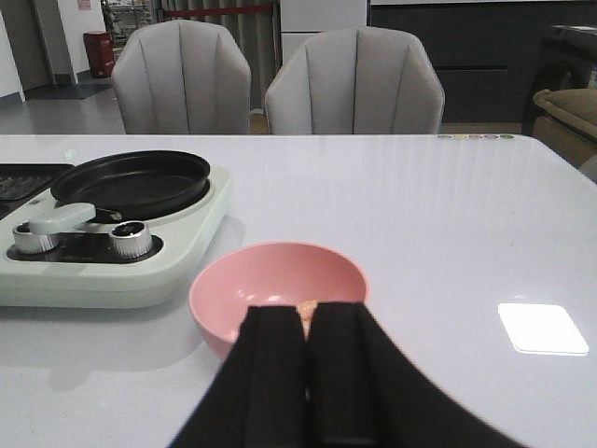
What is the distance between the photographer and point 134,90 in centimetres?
165.4

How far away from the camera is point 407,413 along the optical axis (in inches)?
2.81

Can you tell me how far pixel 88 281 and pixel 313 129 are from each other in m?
1.035

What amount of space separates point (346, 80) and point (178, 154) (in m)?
0.855

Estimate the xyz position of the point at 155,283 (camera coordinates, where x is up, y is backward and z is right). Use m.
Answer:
(-0.056, -0.368, -0.112)

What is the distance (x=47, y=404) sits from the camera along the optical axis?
0.322 metres

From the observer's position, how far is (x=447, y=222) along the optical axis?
556 mm

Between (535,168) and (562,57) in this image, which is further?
(562,57)

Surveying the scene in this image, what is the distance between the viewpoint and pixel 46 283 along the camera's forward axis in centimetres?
36.8

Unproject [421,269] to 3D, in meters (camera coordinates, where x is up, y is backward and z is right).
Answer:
(-0.057, -0.464, 0.126)

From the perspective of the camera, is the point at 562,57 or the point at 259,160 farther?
the point at 562,57

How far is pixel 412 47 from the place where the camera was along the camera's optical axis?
123.8cm

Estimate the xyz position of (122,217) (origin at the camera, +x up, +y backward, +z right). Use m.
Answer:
(-0.005, -0.438, -0.165)

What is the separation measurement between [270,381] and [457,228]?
1.629ft

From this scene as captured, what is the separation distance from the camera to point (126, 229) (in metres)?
0.387

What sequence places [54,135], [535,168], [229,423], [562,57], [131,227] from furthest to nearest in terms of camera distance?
[562,57]
[54,135]
[535,168]
[131,227]
[229,423]

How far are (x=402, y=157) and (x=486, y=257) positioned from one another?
1.052 ft

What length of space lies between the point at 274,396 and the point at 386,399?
1.9 centimetres

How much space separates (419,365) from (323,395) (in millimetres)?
288

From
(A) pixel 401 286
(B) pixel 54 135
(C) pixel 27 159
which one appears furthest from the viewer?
(B) pixel 54 135

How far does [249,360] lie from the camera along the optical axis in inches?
3.53

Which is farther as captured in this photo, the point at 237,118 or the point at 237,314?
the point at 237,118

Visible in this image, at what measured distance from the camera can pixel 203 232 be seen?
0.433m
